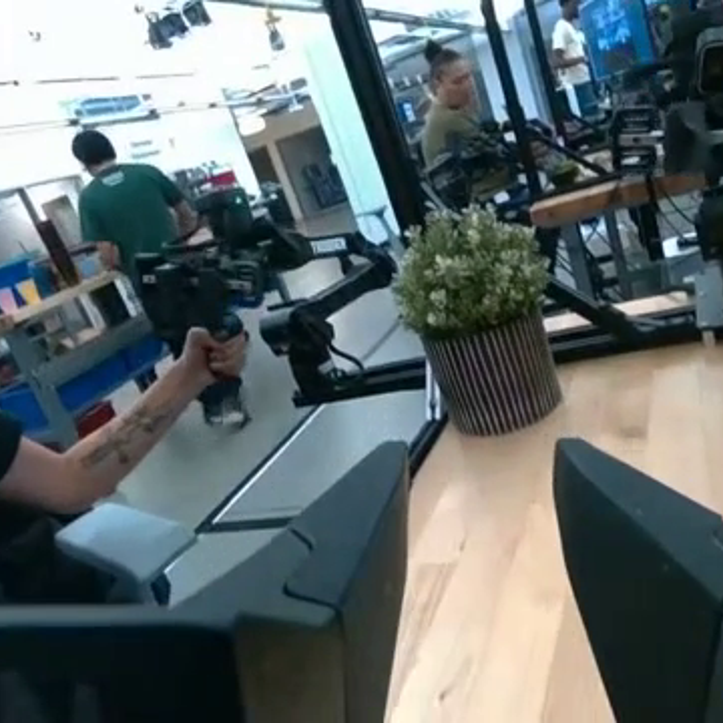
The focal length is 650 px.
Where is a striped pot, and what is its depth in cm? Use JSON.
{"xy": [493, 364], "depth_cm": 64.1}
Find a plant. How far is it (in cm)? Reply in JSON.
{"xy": [474, 268], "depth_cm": 61.9}
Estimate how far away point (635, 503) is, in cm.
8.2
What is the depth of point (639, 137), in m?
0.591
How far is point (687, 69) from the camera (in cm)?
59.5
